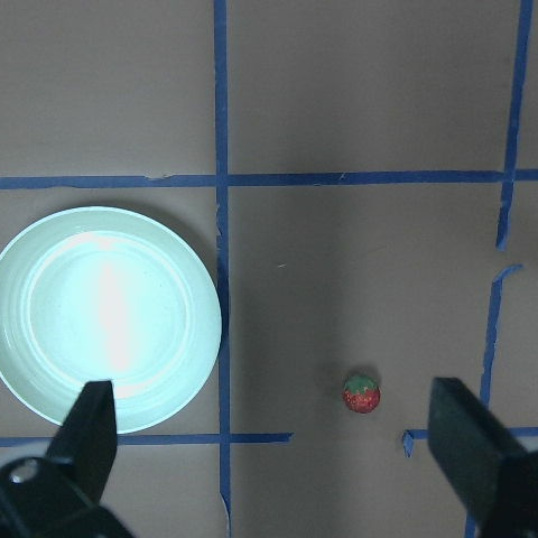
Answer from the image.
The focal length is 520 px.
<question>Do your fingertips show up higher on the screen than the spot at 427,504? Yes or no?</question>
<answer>yes</answer>
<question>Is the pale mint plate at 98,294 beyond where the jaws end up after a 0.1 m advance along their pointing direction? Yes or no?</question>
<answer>yes</answer>
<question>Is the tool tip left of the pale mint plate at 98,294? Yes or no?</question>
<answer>no</answer>
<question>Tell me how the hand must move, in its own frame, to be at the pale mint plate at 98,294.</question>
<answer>left: 0.133 m, down: 0.044 m and forward: 0.283 m</answer>
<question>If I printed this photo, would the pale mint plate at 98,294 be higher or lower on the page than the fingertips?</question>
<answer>higher</answer>
